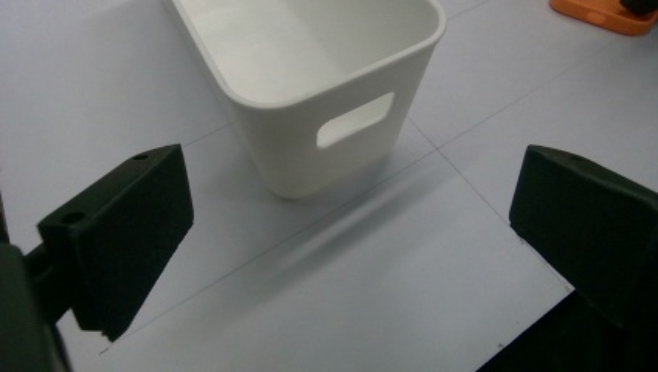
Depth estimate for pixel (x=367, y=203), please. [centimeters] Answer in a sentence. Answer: The photo places pixel (x=367, y=203) at a depth of 20.0 centimetres.
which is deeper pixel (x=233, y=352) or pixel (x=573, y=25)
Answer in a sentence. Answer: Between pixel (x=233, y=352) and pixel (x=573, y=25), the object deeper in the scene is pixel (x=573, y=25).
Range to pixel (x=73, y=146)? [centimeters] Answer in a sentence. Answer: Looking through the camera, pixel (x=73, y=146) is about 22.1 centimetres away.
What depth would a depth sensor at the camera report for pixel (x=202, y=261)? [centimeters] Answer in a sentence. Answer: Pixel (x=202, y=261) is at a depth of 18.5 centimetres.
